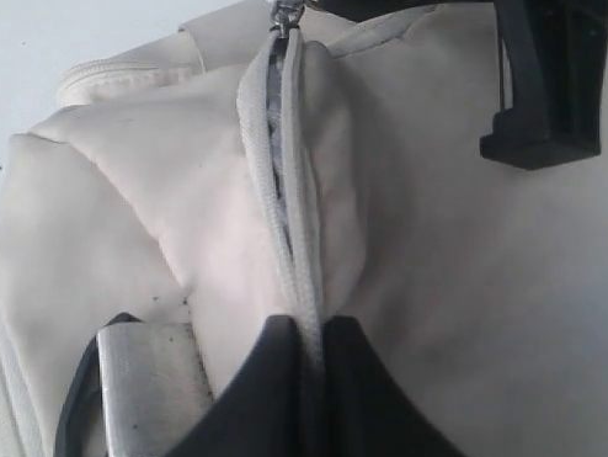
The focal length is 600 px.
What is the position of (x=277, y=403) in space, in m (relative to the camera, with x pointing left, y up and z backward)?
(0.004, -0.024, -0.085)

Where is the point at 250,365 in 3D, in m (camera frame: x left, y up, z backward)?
(0.008, -0.021, -0.096)

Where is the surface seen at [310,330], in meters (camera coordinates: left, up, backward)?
(-0.001, -0.018, -0.108)

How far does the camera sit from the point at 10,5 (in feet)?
1.482

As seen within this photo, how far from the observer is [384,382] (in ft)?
0.301

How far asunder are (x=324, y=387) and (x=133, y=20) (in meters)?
0.400

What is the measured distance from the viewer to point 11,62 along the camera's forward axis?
42.5 centimetres

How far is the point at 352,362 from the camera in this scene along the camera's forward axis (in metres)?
0.097

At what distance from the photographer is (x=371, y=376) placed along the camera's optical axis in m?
0.093

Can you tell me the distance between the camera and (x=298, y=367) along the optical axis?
9.9 cm

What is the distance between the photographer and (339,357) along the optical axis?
9.8 cm

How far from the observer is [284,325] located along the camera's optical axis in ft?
0.360

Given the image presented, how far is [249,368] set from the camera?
95 millimetres
